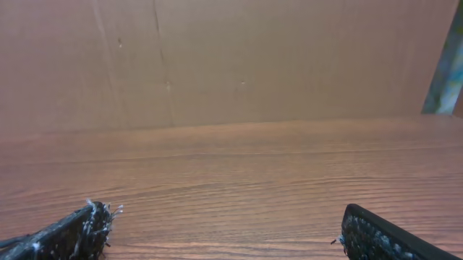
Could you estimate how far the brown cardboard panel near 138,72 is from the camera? 23.3 inches
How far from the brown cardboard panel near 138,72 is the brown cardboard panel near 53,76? 8.8 inches
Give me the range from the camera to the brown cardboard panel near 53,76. 23.6 inches
